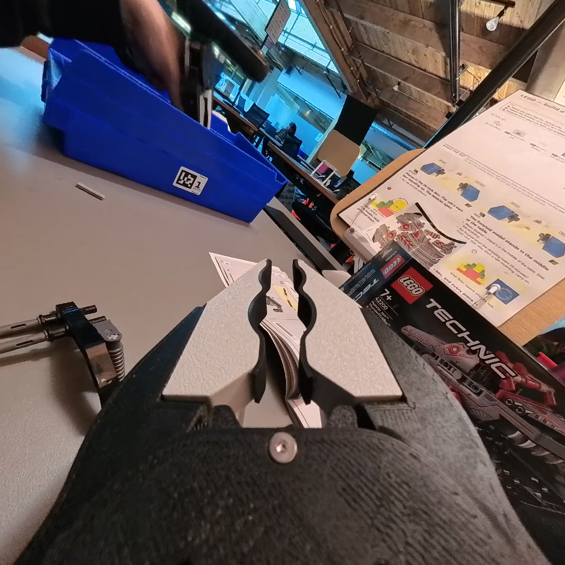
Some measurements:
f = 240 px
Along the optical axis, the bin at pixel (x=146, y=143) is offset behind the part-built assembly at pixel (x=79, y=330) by 6 inches.
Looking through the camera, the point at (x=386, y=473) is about 2 inches away.
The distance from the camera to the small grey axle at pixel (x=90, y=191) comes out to 9 inches.
